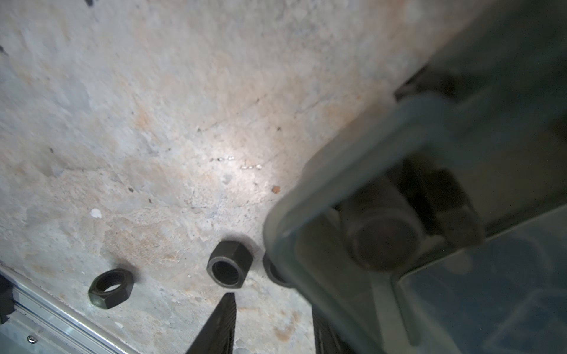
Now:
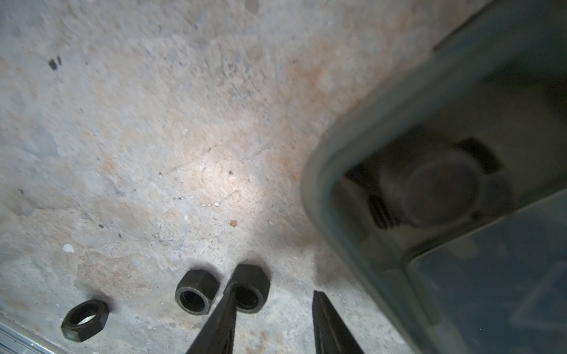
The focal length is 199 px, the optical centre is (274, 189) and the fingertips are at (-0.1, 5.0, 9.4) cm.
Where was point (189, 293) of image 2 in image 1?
[222, 264]
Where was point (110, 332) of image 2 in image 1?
[133, 303]
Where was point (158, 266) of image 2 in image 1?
[188, 236]
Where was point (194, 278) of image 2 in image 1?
[228, 248]
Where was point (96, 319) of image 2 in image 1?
[121, 288]
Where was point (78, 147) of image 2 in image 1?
[112, 99]
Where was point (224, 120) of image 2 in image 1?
[278, 64]
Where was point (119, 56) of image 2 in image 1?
out of view
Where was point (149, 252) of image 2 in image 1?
[180, 220]
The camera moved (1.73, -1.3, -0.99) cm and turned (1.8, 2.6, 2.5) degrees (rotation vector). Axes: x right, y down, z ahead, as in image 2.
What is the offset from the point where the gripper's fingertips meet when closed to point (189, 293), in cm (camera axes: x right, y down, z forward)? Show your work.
In image 1: (222, 264)
Lens distortion: small
Corrected for the turn = (222, 264) rotated by (-1.8, -2.6, -2.5) degrees = (215, 275)
Parallax in x = 215 − 189 = 26 px
Pixels from centre = 215 − 274 = -59 px
Depth = (focal length × move right − pixels from centre × move ahead) / parallax = (199 × 1.73 − (-59) × (-0.99)) / 26 = (344.27 − 58.41) / 26 = 285.86 / 26 = 11.0 cm
Right of the camera ≈ -4.7 cm
Down from the camera ≈ 5.3 cm
Offset = (right, down, depth) − fingertips = (-4.7, 5.3, 11.0) − (-0.1, 5.0, 9.4) = (-4.6, 0.3, 1.6) cm
Between the fingers? maybe
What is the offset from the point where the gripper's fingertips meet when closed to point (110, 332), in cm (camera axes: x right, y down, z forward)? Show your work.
In image 1: (133, 303)
Lens distortion: small
Corrected for the turn = (133, 303) rotated by (-1.8, -2.6, -2.5) degrees = (122, 322)
Parallax in x = 122 − 110 = 12 px
Pixels from centre = 122 − 274 = -152 px
Depth = (focal length × move right − pixels from centre × move ahead) / parallax = (199 × 1.73 − (-152) × (-0.99)) / 12 = (344.27 − 150.48) / 12 = 193.79 / 12 = 16.1 cm
Right of the camera ≈ -13.3 cm
Down from the camera ≈ 10.7 cm
Offset = (right, down, depth) − fingertips = (-13.3, 10.7, 16.1) − (-0.1, 5.0, 9.4) = (-13.2, 5.7, 6.7) cm
Between the fingers? no
